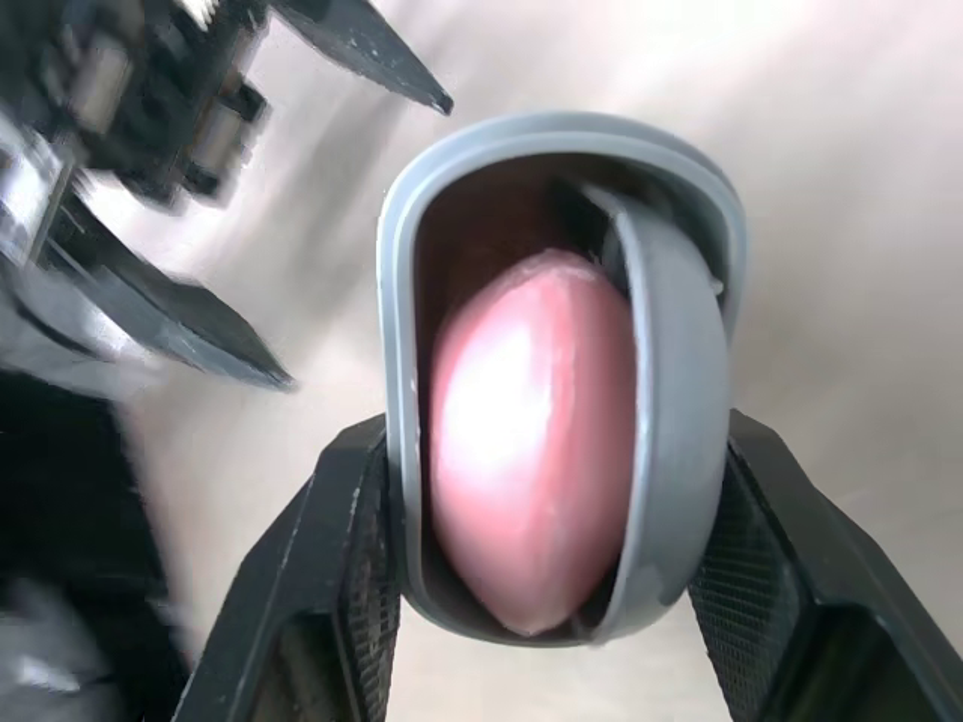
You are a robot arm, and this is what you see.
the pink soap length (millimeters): 40
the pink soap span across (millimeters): 21
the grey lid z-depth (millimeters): 55
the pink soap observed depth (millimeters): 56
